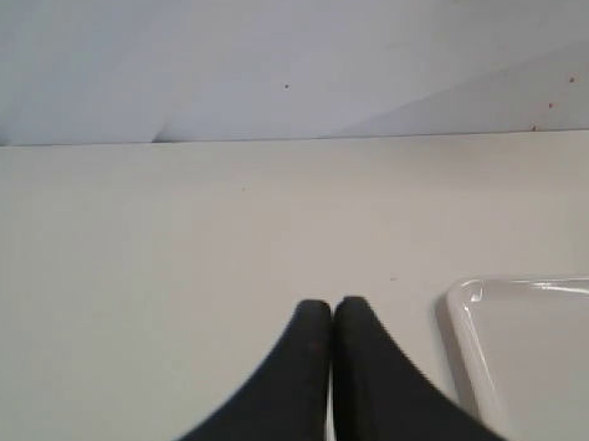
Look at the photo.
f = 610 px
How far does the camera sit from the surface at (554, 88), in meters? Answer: Around 0.638 meters.
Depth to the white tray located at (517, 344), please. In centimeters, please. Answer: Estimated at 38.3 centimeters.
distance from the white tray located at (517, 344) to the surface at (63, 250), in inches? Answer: Estimated: 13.9 inches.
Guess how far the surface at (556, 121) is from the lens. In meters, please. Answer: Looks like 0.662 meters.
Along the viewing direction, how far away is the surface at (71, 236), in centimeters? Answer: 52.6 centimeters.
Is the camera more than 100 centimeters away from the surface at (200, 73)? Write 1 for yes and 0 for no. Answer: 0
